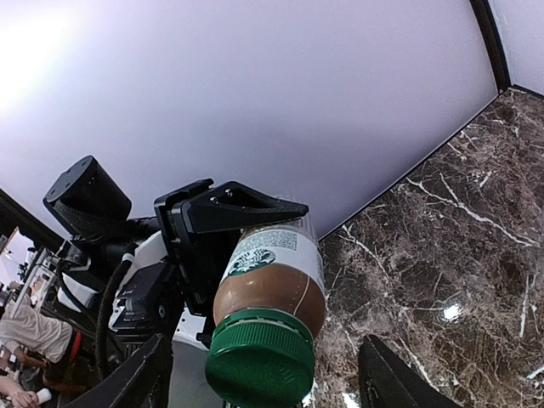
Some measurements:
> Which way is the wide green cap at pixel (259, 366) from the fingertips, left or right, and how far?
Roughly 0.002 meters left for the wide green cap at pixel (259, 366).
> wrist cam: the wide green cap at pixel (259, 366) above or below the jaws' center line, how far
Just 0.001 meters down.
